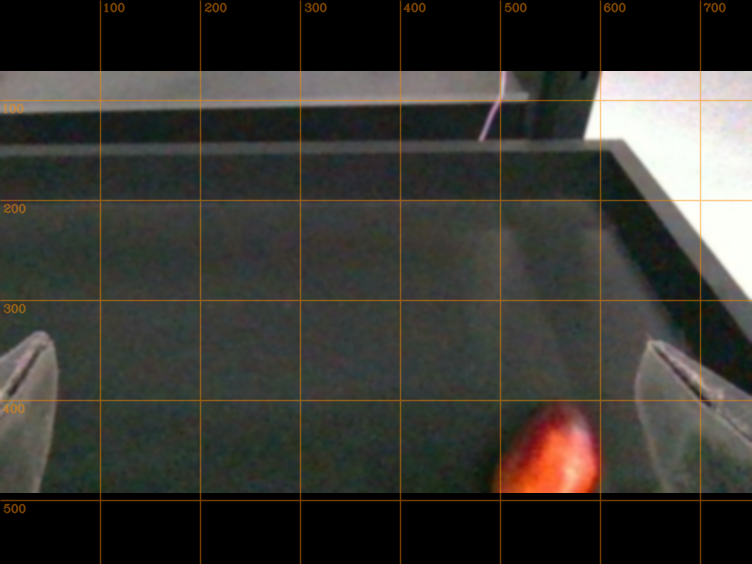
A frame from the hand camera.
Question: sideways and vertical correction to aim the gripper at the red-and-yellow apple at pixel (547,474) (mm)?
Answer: right by 166 millimeters, down by 325 millimeters

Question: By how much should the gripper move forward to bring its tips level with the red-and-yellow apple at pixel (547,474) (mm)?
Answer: approximately 244 millimeters

